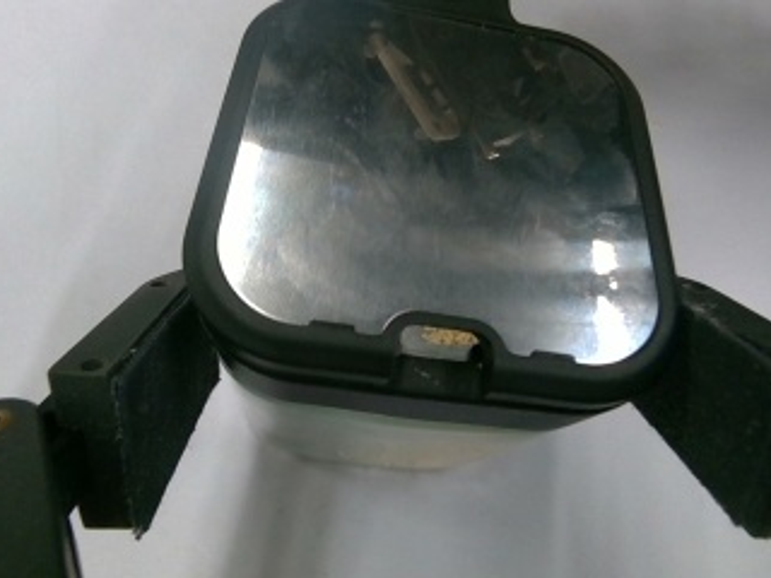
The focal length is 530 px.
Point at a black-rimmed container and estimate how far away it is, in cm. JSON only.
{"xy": [430, 258], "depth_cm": 7.1}
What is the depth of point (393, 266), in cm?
7.0
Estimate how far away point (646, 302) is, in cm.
7.1
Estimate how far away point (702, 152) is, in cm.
21.1
